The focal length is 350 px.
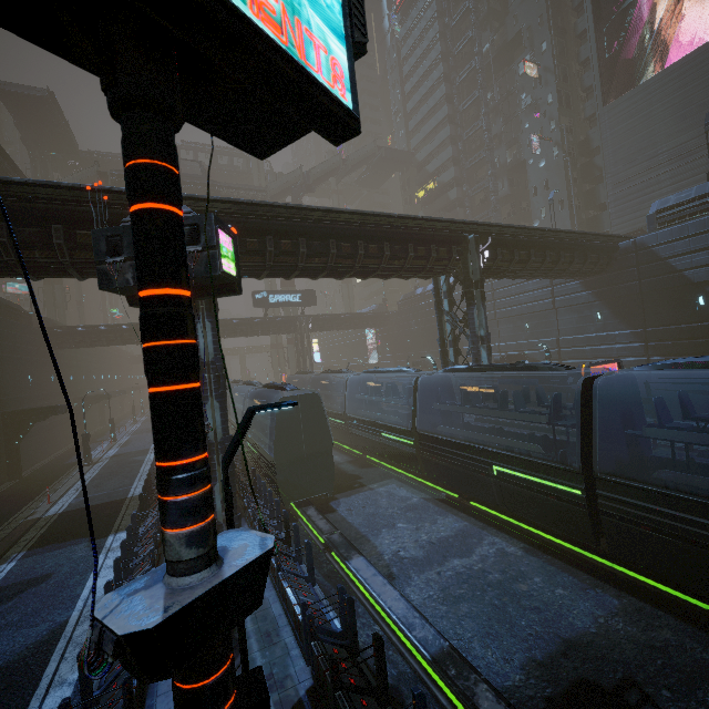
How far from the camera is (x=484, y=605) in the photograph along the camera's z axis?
981 cm

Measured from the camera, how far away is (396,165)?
201 feet

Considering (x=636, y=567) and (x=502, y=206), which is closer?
(x=636, y=567)

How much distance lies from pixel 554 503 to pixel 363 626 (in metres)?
6.69

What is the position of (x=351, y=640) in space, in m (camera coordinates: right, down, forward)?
(-0.06, 5.80, 7.18)

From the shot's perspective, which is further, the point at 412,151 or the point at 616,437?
the point at 412,151

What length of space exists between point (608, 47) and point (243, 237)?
152 ft

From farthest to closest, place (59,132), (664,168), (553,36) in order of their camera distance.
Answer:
(59,132) → (553,36) → (664,168)

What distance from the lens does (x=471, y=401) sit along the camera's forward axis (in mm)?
14469

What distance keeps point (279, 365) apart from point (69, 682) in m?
58.0

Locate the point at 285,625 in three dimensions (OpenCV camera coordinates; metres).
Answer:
(-1.64, 6.40, 8.38)

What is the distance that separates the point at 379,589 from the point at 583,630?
5024 millimetres

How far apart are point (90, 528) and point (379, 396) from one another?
796 inches

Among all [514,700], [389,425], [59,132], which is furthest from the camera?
[59,132]

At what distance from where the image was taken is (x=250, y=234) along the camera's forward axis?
13.8 meters

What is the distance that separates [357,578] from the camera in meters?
10.5

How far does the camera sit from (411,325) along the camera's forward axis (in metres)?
46.7

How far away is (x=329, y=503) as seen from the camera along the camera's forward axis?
58.7ft

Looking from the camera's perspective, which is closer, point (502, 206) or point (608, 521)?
point (608, 521)

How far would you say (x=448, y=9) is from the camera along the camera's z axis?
165 ft

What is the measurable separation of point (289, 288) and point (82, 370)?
29.9 meters

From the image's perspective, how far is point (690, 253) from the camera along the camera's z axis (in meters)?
21.0

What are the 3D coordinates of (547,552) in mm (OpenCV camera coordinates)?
(6501, 6650, 11922)
